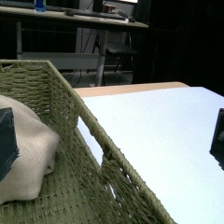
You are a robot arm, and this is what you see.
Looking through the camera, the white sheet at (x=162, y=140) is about 40.4 cm away.
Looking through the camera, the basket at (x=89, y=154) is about 23.1 cm away.
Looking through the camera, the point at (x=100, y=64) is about 177.8 cm away.
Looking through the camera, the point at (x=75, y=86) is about 192.5 cm away.
